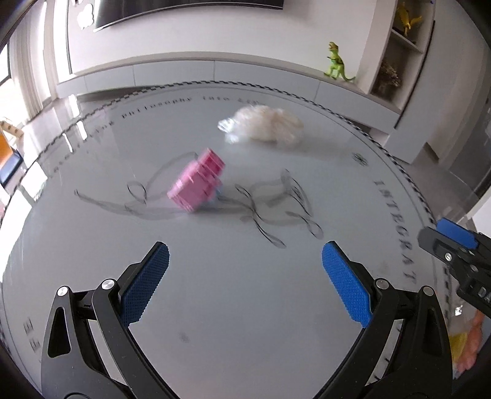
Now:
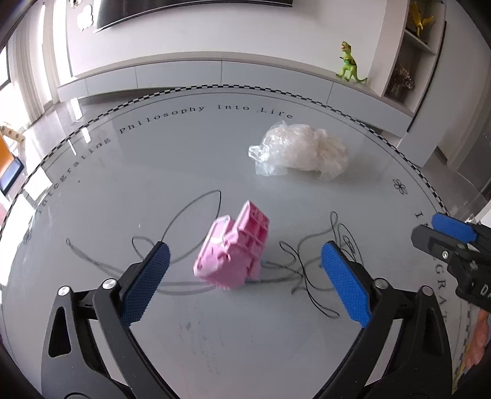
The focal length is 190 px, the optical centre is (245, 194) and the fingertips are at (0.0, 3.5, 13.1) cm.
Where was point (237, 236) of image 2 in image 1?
[198, 167]
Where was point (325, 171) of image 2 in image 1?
[279, 139]
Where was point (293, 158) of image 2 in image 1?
[252, 128]
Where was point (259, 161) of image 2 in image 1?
[227, 132]
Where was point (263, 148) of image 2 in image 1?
[228, 121]
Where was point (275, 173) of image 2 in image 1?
[239, 140]
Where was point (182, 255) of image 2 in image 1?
[162, 192]
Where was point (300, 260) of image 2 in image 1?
[252, 199]
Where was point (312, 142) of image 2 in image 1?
[268, 117]
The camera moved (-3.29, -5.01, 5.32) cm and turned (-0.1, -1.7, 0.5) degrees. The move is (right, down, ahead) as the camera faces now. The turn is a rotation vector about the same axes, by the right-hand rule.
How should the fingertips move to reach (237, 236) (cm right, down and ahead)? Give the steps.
In image 1: (198, 167)
Lens distortion: small
With the camera's turn undone = (198, 167) rotated by (0.1, 1.7, -0.5) degrees = (204, 167)
Disparity in y = 167 − 236 = -69 px
Pixels from centre = 167 − 194 = -27 px
Depth = (focal length × move down − pixels from centre × move ahead) ÷ disparity = (190 × (-5.01) − (-27) × 5.32) ÷ (-69) = (-951.9 − (-143.64)) ÷ (-69) = -808.26 ÷ (-69) = 11.7 cm
Right of the camera = (x − centre x) × depth ÷ focal length = (237 − 245) × 11.7 ÷ 190 = -0.5 cm
Down from the camera = (y − centre y) × depth ÷ focal length = (236 − 194) × 11.7 ÷ 190 = 2.6 cm
From the fingertips = (right, down, depth) − fingertips = (-0.5, 2.6, 11.7) − (0.0, 3.5, 13.1) = (-0.5, -0.9, -1.4) cm
Would the fingertips close on that exact spot? maybe
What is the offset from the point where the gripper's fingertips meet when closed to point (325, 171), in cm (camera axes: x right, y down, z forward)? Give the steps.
In image 1: (279, 139)
Lens distortion: too large to triangulate
Estimated depth ≈ 19.1 cm
Right of the camera ≈ 8.6 cm
Down from the camera ≈ -2.5 cm
From the fingertips = (right, down, depth) − fingertips = (8.6, -2.5, 19.1) − (0.0, 3.5, 13.1) = (8.6, -6.0, 6.0) cm
Would the fingertips close on that exact spot? no
